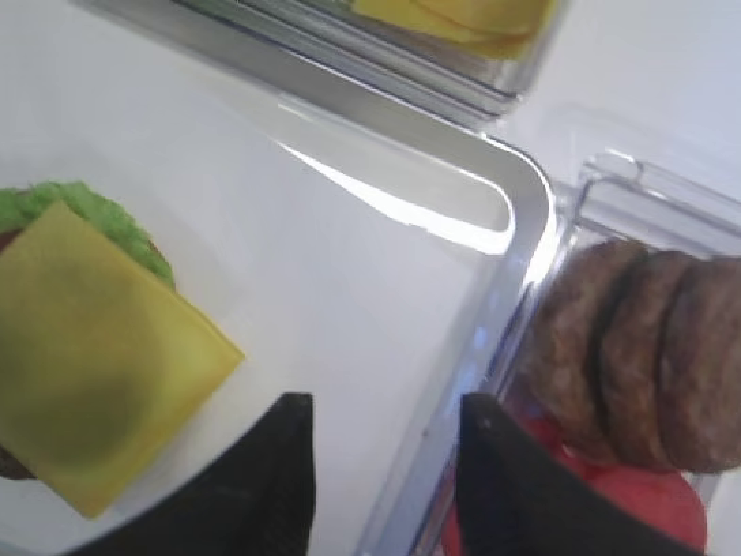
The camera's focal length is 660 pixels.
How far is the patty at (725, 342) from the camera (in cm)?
25.5
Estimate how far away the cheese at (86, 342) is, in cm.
23.9
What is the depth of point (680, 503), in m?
0.29
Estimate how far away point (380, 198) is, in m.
0.30
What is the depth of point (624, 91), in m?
0.31
